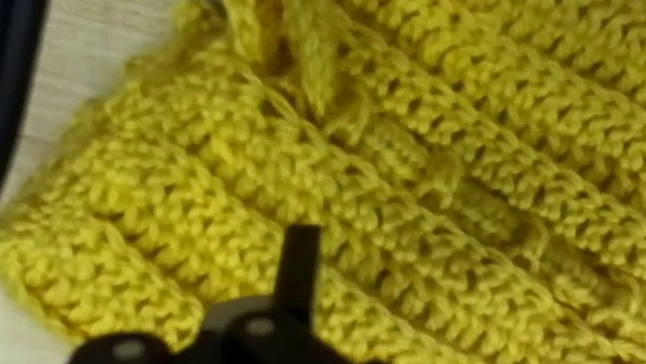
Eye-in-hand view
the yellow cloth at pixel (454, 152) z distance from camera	19 cm
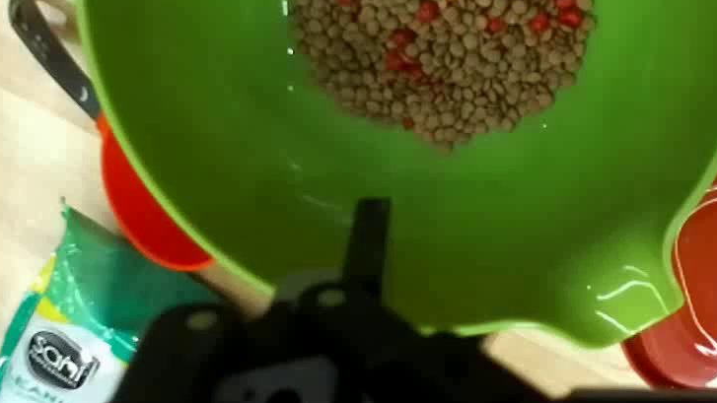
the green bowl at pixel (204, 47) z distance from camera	26 cm
